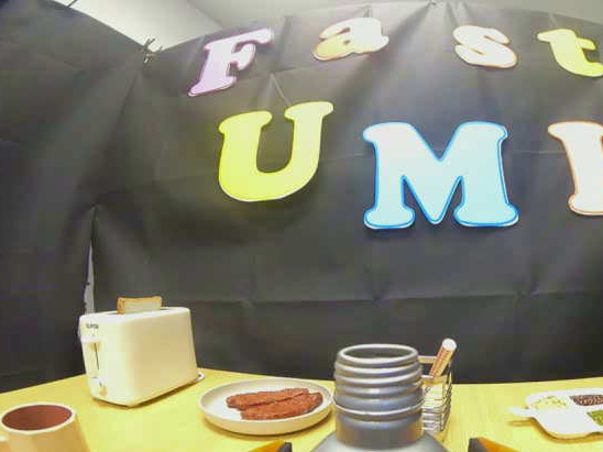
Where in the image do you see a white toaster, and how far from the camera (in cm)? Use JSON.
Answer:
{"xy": [139, 354], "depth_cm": 51.8}

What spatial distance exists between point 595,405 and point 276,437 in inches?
16.95

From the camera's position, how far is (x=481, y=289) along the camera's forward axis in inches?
25.71

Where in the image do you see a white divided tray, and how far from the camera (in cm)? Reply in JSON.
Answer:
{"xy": [579, 414], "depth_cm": 28.8}

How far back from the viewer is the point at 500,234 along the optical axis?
0.670 metres

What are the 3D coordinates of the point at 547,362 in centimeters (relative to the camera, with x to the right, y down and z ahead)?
(49.5, 30.0, 55.6)

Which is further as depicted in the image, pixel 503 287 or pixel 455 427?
pixel 503 287

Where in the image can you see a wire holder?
(437, 395)

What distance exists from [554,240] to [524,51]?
0.668m

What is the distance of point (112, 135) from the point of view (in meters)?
1.254

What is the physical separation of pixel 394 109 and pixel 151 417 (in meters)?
0.883

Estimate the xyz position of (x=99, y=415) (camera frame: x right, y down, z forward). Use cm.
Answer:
(-33.8, 29.7, 42.3)

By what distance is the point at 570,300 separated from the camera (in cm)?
57.1

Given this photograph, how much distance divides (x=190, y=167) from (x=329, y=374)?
74.8 cm

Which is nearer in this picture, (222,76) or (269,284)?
(269,284)

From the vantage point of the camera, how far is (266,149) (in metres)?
0.937

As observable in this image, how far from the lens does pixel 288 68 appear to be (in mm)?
1019

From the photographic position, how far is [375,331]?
0.707 meters

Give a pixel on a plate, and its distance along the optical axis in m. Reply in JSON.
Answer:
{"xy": [265, 407], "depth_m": 0.430}

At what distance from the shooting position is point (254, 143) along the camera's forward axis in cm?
95.1
